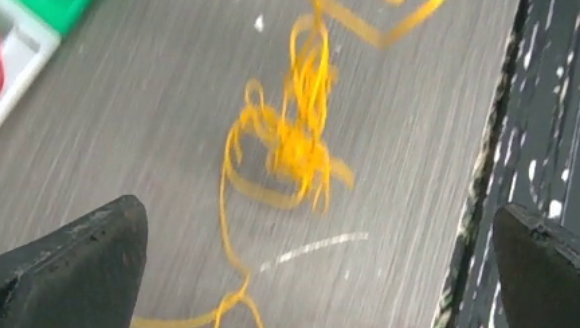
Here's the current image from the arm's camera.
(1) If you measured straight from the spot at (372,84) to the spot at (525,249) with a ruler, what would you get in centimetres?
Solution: 32.8 centimetres
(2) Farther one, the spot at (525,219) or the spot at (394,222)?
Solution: the spot at (394,222)
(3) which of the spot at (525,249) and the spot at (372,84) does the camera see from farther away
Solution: the spot at (372,84)
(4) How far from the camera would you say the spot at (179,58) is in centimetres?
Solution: 43.4 centimetres
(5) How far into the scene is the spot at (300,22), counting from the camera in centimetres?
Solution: 44.8 centimetres
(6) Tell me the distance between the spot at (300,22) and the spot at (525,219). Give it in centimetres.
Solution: 34.8 centimetres
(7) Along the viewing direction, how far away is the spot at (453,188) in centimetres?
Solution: 42.6 centimetres
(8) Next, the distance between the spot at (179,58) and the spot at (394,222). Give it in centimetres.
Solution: 19.9 centimetres
